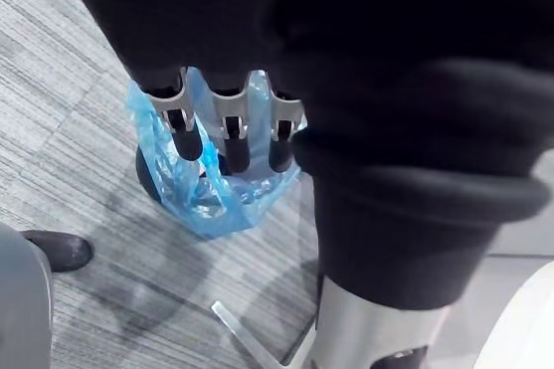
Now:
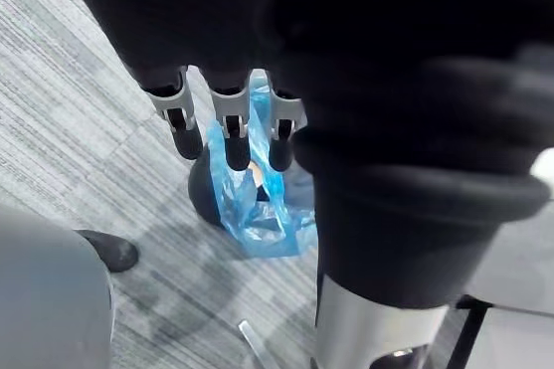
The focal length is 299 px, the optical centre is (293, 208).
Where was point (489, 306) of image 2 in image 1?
hidden
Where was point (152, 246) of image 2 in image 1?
[107, 238]
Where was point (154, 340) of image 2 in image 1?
[124, 334]
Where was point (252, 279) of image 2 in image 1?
[219, 260]
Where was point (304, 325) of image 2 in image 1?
[278, 297]
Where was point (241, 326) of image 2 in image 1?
[214, 307]
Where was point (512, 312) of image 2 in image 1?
hidden
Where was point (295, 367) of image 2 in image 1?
[274, 338]
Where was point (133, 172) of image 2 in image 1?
[73, 162]
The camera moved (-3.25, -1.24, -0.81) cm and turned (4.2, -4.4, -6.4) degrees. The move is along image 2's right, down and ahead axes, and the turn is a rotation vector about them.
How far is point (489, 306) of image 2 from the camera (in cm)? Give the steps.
Same point in image 1: hidden, so can't triangulate
Depth by eye ≈ 100.2 cm
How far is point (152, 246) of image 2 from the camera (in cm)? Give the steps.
Same point in image 1: (107, 238)
Lens distortion: small
With the camera's turn undone = (107, 238) rotated by (-4.2, 4.4, 6.4) degrees = (133, 239)
Disparity in x = 133 − 152 = -19 px
Pixels from centre = 133 − 293 = -160 px
Depth = (focal length × move right − pixels from centre × move ahead) / disparity = (299 × (-3.25) − (-160) × (-0.81)) / (-19) = (-971.75 − 129.6) / (-19) = -1101.35 / (-19) = 58.0 cm
